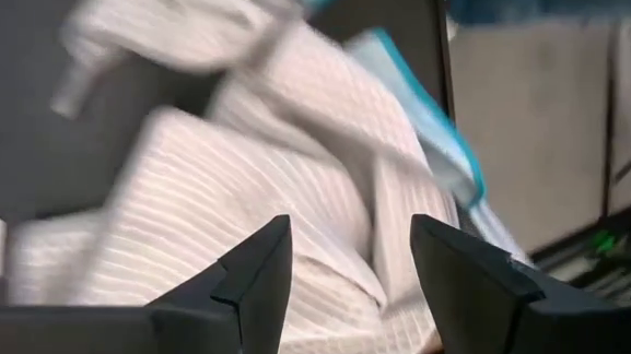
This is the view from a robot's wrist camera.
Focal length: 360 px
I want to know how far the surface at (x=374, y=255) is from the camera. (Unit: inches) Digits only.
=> 8.7
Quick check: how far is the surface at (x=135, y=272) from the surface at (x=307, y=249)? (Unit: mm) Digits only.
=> 94
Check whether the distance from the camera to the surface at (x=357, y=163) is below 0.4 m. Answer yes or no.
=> Yes
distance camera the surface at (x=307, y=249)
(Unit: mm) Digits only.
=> 188
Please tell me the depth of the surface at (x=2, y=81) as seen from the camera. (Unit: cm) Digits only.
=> 17.5
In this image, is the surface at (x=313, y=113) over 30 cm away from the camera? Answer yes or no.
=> No
